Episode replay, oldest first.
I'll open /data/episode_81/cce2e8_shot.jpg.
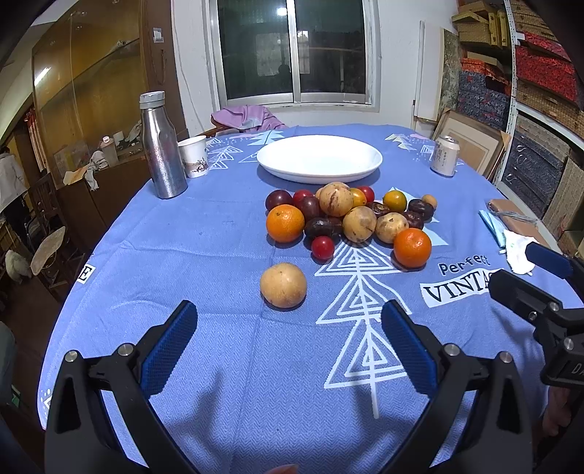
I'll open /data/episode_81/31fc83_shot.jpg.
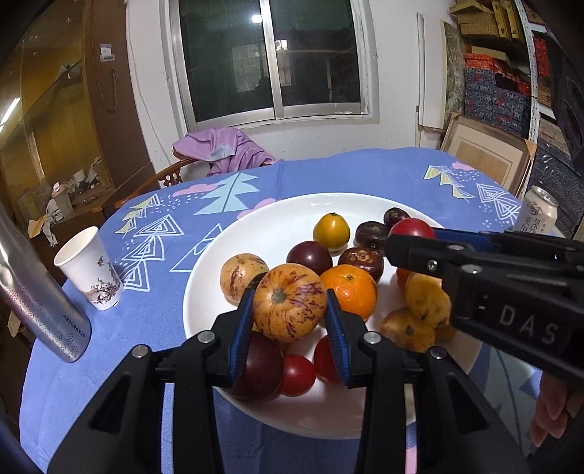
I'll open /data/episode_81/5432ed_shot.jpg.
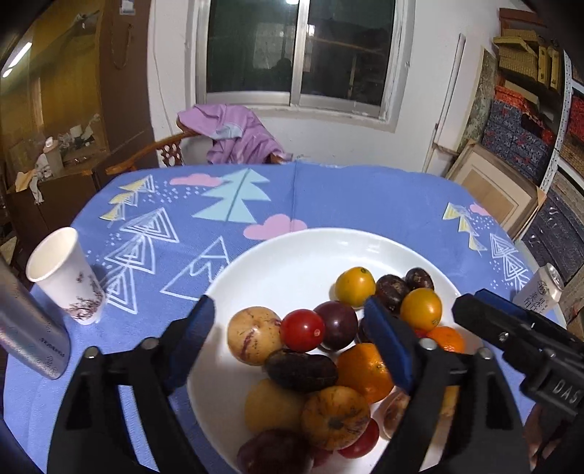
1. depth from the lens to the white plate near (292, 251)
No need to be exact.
9 in
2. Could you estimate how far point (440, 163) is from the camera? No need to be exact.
47 in
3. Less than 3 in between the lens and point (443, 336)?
no
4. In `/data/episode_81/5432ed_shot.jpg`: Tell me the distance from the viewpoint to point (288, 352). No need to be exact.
5 in
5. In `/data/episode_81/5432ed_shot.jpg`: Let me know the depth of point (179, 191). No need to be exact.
13 in
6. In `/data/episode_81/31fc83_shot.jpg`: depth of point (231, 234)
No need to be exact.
9 in
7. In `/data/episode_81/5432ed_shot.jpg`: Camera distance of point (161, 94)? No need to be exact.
35 in
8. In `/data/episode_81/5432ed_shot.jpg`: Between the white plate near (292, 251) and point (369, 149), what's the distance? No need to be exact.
47 in
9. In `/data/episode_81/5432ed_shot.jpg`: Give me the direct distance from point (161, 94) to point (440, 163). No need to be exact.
69 in
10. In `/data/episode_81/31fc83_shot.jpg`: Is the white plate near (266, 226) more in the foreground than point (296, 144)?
yes
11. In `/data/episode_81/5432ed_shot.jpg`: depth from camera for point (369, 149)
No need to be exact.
46 in
